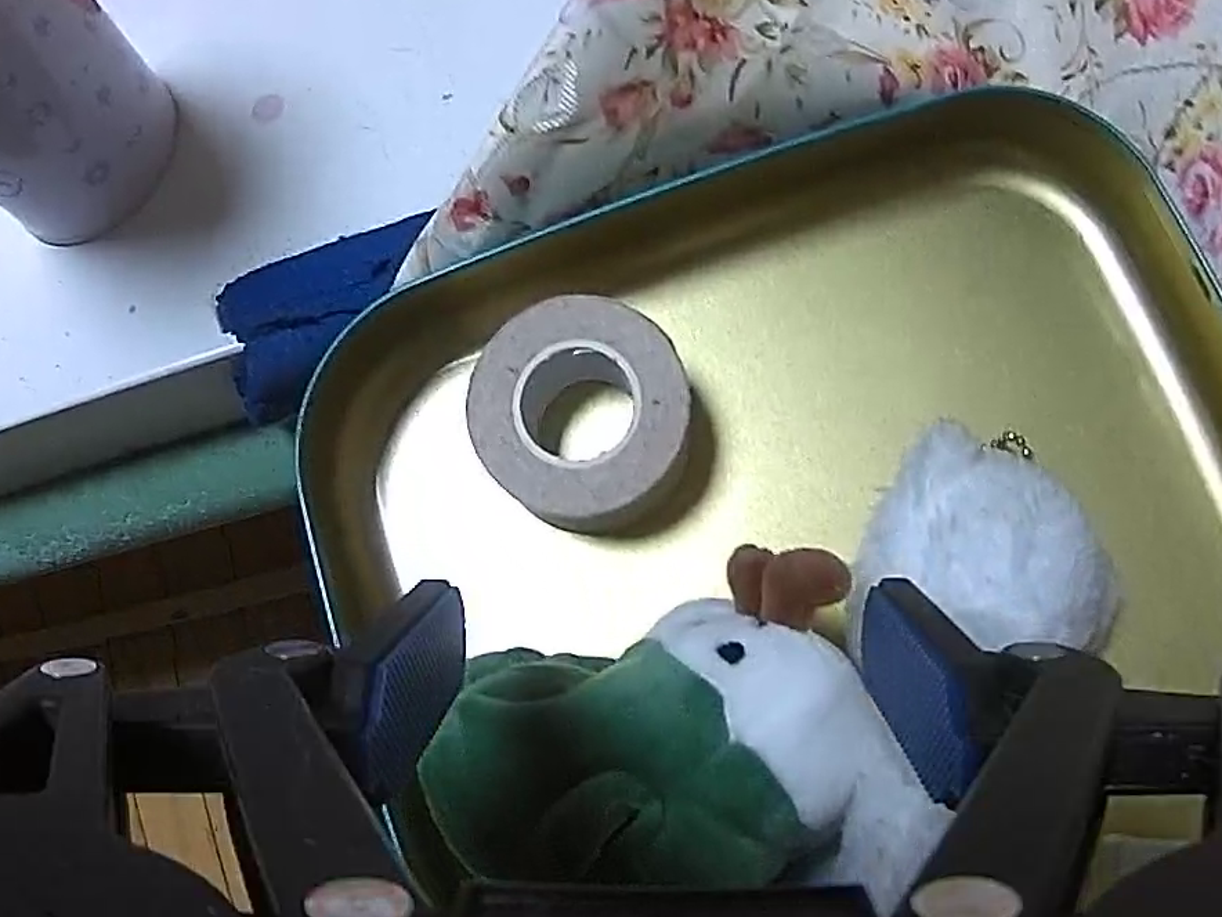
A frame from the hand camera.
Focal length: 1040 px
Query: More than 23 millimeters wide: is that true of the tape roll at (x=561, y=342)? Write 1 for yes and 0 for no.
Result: 1
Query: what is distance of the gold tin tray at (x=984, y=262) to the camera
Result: 235 millimeters.
